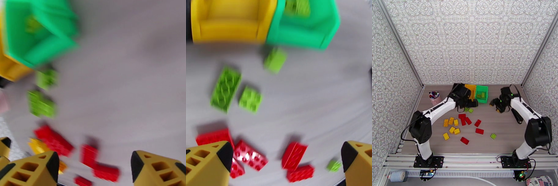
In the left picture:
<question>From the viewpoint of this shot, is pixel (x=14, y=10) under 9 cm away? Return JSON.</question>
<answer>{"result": false}</answer>
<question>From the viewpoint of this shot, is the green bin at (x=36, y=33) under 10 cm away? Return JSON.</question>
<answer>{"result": false}</answer>
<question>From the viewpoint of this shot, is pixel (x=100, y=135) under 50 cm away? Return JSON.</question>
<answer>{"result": true}</answer>
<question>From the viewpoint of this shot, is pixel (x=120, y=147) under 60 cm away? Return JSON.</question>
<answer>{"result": true}</answer>
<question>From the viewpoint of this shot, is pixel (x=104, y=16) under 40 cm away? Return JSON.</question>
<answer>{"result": true}</answer>
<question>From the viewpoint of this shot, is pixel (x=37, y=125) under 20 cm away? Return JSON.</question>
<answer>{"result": false}</answer>
